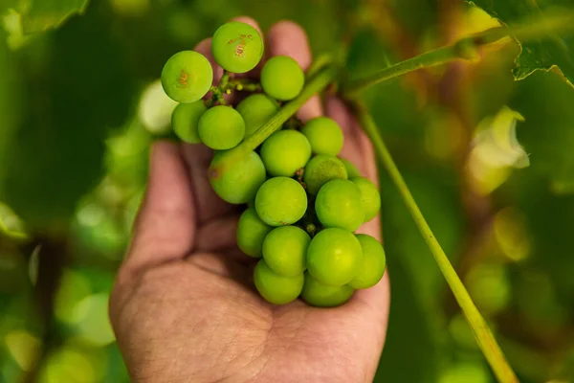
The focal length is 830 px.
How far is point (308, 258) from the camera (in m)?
0.259
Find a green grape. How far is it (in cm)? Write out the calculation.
Location: (334, 257)
Opposite edges: (328, 284), (341, 229)
Apparent size = √((341 − 328)² + (284 − 229)²) = 57 px
Real size ≈ 1.8 cm
Depth = focal length × real size ÷ apparent size = 830 × 1.8 ÷ 57 = 26.2 cm
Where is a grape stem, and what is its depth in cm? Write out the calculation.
Location: (275, 120)
Opposite edges: (215, 172), (335, 70)
Apparent size = √((335 − 215)² + (172 − 70)²) = 157 px
Real size ≈ 4.8 cm
Depth = focal length × real size ÷ apparent size = 830 × 4.8 ÷ 157 = 25.4 cm
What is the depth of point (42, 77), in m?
0.359
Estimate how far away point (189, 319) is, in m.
0.294
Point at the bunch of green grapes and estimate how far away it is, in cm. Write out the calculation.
Location: (278, 173)
Opposite edges: (213, 35), (349, 298)
Apparent size = √((349 − 213)² + (298 − 35)²) = 296 px
Real size ≈ 9.8 cm
Depth = focal length × real size ÷ apparent size = 830 × 9.8 ÷ 296 = 27.5 cm
